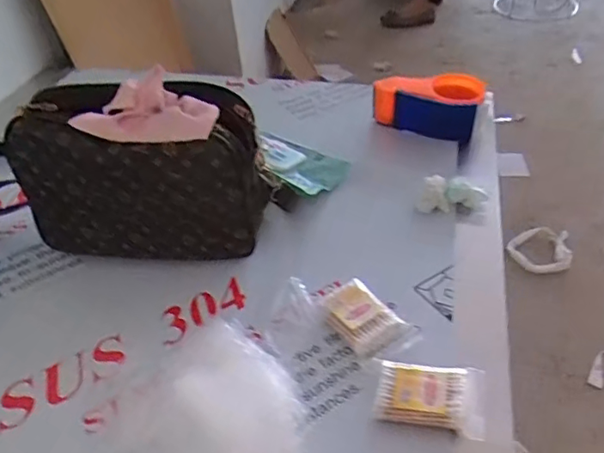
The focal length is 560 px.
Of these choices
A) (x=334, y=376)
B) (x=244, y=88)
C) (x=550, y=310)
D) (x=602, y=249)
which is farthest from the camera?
(x=602, y=249)

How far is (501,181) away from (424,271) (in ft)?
2.507

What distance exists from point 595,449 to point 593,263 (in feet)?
1.446

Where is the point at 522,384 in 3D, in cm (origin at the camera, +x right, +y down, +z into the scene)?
(39.4, 28.2, 98.0)

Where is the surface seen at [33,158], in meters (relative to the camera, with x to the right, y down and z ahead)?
(-0.267, -0.067, 0.575)

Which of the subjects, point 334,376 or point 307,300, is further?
point 307,300

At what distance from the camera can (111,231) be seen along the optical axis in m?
0.595

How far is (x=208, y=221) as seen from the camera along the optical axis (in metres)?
0.573

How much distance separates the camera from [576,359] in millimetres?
1030

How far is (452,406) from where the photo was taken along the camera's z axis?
0.452m

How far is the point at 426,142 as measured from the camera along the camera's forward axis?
0.800m

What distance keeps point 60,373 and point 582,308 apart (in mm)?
1004

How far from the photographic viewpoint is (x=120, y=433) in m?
0.478

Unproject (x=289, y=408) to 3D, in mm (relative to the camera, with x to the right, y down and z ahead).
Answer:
(-10, 151, 465)

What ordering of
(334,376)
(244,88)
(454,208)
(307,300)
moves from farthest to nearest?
(244,88) > (454,208) > (307,300) > (334,376)

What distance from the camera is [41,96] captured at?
2.004ft

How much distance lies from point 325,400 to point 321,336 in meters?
0.069

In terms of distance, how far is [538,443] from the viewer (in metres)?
0.919

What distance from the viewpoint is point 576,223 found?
125.5 centimetres

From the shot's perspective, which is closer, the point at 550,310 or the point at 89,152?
the point at 89,152

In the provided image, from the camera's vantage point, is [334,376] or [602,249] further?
[602,249]

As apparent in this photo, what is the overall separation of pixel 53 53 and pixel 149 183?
2.119ft

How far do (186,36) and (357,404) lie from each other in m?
1.311
